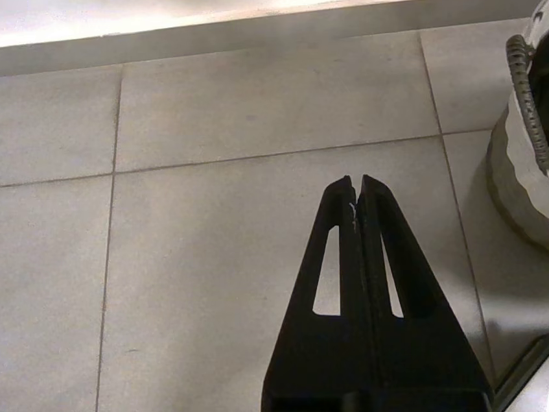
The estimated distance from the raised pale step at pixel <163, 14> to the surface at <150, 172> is 27.9 cm.
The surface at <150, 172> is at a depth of 77.6 cm.
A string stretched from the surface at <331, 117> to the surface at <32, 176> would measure 55.0 cm.
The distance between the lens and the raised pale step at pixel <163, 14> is 77.0 cm.
